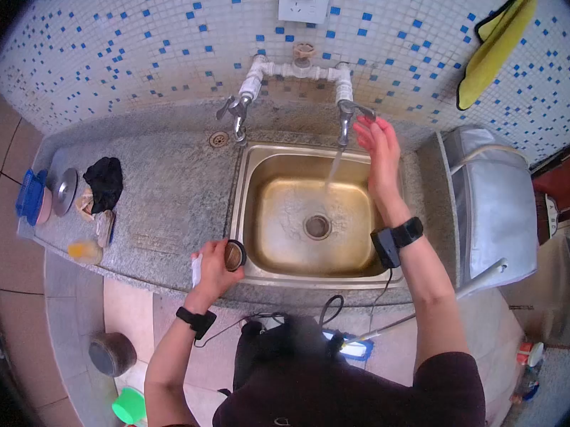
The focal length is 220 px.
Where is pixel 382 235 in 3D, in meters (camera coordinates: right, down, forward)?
(0.150, 0.034, 0.315)

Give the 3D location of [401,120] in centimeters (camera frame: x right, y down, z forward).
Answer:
(37.2, -30.1, 58.9)

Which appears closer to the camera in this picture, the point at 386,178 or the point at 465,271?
the point at 386,178

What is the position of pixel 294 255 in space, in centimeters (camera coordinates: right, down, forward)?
(3.3, 15.7, 81.0)

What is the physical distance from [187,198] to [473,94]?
2.961ft

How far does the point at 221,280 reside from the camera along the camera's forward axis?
41.3 centimetres

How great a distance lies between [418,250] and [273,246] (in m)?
0.572

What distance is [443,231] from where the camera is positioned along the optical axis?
0.552 m

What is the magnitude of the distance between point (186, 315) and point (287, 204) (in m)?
0.609

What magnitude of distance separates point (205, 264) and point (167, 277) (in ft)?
0.981

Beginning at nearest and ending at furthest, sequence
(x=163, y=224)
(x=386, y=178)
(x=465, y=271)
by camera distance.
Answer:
(x=386, y=178)
(x=465, y=271)
(x=163, y=224)

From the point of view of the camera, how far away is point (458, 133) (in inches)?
21.39

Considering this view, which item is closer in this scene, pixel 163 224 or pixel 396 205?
pixel 396 205

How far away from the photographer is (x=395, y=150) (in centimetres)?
32.7

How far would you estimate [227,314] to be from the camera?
4.461 ft

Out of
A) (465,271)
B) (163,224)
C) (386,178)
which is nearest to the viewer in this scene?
(386,178)

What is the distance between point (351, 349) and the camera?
4.094 ft

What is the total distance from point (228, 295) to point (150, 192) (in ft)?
1.515

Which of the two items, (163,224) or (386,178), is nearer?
(386,178)

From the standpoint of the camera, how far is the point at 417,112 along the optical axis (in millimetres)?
550

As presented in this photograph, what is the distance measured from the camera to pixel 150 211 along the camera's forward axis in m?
0.671

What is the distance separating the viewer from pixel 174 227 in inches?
25.69

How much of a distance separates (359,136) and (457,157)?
1.406 ft
